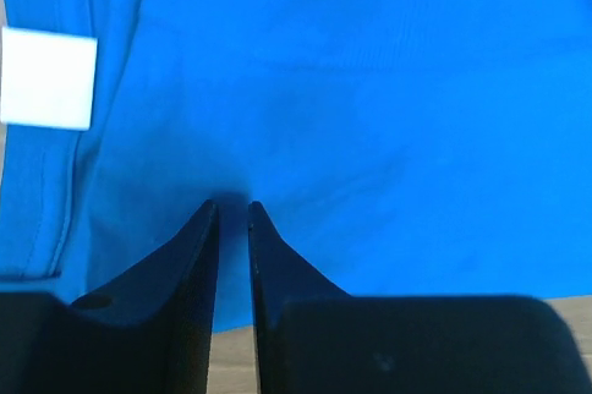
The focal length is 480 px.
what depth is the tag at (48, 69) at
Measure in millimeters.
132mm.

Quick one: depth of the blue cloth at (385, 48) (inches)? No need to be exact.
6in.

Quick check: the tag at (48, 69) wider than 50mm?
No.

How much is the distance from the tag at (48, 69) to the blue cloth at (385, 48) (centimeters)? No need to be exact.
10cm.

